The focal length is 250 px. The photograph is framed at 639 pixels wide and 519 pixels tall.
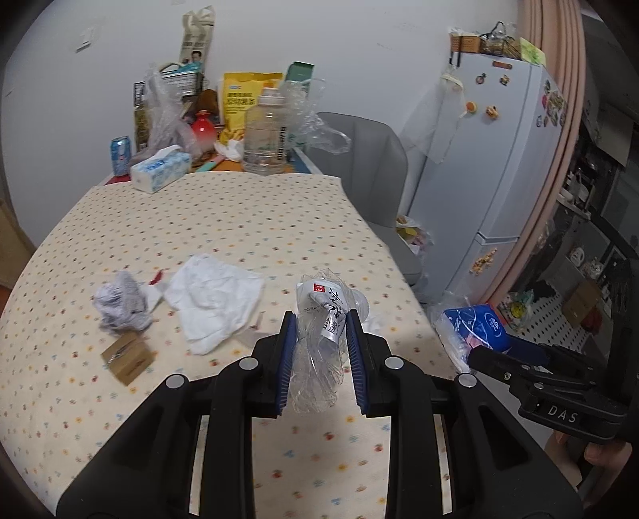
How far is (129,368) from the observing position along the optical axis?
0.516 feet

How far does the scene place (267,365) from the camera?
78 mm

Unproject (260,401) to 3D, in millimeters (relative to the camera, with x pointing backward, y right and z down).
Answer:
(-62, -17, 43)

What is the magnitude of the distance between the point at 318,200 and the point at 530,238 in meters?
1.308

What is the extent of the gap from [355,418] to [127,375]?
0.216m

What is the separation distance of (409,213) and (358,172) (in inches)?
21.04

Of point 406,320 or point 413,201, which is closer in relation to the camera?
point 406,320

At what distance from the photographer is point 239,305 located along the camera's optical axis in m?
0.232

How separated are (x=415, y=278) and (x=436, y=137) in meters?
0.753

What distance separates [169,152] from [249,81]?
0.388 meters

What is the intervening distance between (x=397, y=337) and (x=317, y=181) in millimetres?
458

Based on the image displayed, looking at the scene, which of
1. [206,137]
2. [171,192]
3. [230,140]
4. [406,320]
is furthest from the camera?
[230,140]

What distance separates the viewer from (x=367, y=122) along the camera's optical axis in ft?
3.268

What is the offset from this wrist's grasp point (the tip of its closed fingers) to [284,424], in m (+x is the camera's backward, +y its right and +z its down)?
(-0.042, -0.029, 0.110)

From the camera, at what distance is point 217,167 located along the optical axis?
0.623 meters

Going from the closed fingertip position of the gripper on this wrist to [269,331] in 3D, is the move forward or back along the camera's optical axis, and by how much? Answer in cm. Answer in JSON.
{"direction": "forward", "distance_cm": 11.9}

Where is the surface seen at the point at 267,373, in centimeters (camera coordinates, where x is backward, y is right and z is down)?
(-7.3, -1.7, 3.9)

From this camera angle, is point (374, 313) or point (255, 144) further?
point (255, 144)

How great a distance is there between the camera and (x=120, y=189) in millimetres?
451

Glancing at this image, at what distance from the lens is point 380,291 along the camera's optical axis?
12.82 inches

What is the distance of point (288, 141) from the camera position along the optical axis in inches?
23.45

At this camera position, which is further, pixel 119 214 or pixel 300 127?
pixel 300 127

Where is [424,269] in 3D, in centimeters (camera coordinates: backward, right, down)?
(-128.2, 58.9, 7.4)

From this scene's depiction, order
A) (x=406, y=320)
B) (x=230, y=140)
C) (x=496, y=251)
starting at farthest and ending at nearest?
(x=496, y=251), (x=230, y=140), (x=406, y=320)

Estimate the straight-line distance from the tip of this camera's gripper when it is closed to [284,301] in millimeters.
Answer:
162

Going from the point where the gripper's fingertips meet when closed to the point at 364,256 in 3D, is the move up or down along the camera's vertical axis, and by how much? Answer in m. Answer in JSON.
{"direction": "up", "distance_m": 0.035}

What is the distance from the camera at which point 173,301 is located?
0.776 ft
